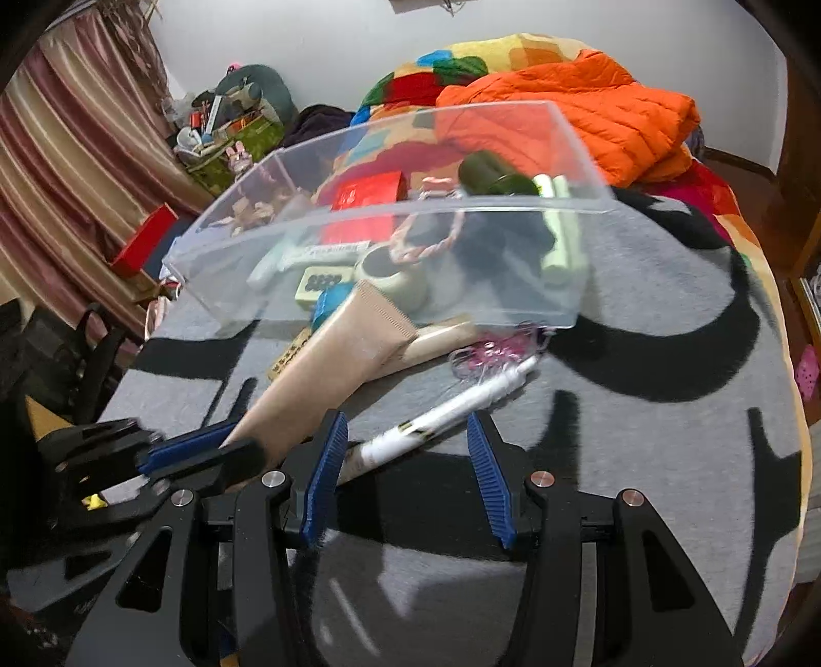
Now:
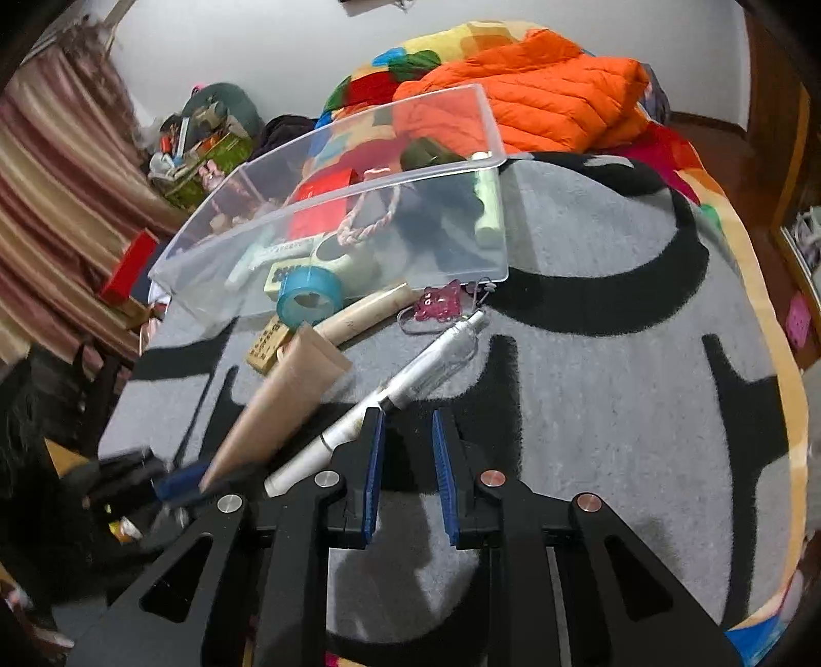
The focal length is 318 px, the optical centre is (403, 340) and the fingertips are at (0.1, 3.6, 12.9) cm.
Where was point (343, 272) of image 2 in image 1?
[393, 292]
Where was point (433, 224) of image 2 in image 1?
[494, 251]
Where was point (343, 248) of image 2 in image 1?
[396, 266]
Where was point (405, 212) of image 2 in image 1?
[466, 233]
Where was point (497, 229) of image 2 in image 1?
[569, 269]
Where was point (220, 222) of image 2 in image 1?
[242, 206]
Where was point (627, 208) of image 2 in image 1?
[690, 262]
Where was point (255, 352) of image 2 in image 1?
[279, 369]
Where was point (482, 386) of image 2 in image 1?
[543, 448]
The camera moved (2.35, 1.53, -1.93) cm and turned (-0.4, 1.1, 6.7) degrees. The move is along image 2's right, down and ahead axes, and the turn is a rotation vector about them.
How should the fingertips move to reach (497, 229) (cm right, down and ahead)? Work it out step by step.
Same point in image 1: (569, 269)
Lens distortion: too large to triangulate
Estimated depth ≈ 13.4 cm
Right of the camera ≈ 4.3 cm
Down from the camera ≈ -5.1 cm
Offset = (right, down, depth) - fingertips = (4.3, -5.1, 13.4) - (0.1, 3.6, 12.9) = (4.2, -8.7, 0.5) cm
Between the fingers? no
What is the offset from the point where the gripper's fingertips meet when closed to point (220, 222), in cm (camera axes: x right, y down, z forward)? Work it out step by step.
Same point in image 1: (242, 206)
Lens distortion: too large to triangulate
Estimated depth ≈ 25.3 cm
Right of the camera ≈ -17.6 cm
Down from the camera ≈ -11.3 cm
Offset = (right, down, depth) - fingertips = (-17.6, -11.3, 25.3) - (0.1, 3.6, 12.9) = (-17.7, -14.9, 12.4) cm
Between the fingers? no
